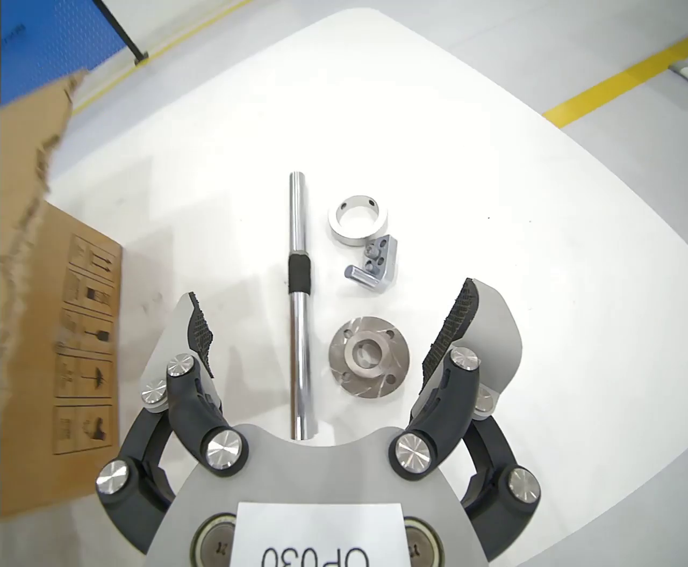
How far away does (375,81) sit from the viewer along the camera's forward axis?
0.295 metres

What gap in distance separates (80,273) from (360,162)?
278 millimetres

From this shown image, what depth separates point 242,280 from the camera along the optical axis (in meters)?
0.235

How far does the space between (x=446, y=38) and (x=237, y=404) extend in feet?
5.908

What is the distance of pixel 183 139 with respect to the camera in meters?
0.332

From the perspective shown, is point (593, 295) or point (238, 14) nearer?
point (593, 295)

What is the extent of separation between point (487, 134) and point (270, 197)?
219 mm

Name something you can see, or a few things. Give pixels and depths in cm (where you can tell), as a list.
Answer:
- small bracket (375, 263): 19.6 cm
- metal ring (357, 220)
- black band (300, 274)
- round flange (369, 359): 17.4 cm

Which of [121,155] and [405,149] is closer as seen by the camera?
[405,149]

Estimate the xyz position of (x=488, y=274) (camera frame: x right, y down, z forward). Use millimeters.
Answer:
(120, 2, 188)

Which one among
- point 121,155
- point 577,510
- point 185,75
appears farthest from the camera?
point 185,75

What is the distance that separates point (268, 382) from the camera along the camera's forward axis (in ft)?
0.642

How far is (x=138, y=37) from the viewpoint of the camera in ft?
6.396

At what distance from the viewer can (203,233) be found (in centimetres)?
26.6

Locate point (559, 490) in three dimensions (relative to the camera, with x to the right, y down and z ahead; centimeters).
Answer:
(13.6, 12.9, 13.1)

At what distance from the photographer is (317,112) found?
29.5 cm

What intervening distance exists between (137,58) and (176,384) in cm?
308.8

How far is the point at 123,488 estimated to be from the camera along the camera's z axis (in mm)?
60
